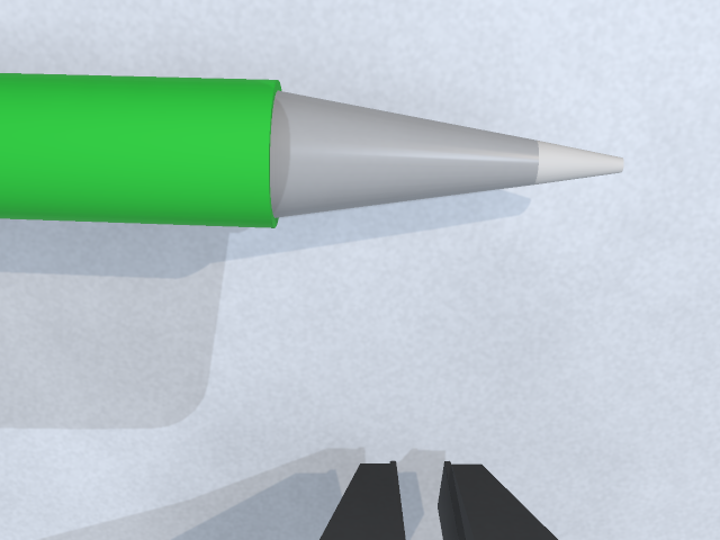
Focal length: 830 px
What is the direct line distance between the marker at (155, 150) and the spot at (41, 528)?
A: 0.042 m B: 0.068 m
Answer: B
How far back from the lens is the spot at (348, 52)?
A: 0.387 m B: 0.147 m C: 0.090 m D: 0.238 m
Answer: C
Which is nearest the camera out of the spot at (198, 55) and the spot at (261, 528)?
A: the spot at (198, 55) B: the spot at (261, 528)
Answer: A
How far does the camera sit from the spot at (307, 374)?
A: 0.107 m B: 0.214 m
Answer: A
What is the Euclidean distance between the spot at (386, 415) and the spot at (307, 374)?
Answer: 0.012 m
Does the camera see the marker at (155, 150) from a shorter distance than the spot at (41, 528)?
A: No B: Yes
Answer: B
0.06 m: is the spot at (386, 415) farther than that from the camera?
A: No B: Yes
Answer: B
How far into the scene is the spot at (483, 451), counting from the camera?
A: 0.033 m B: 0.061 m C: 0.111 m
Answer: C
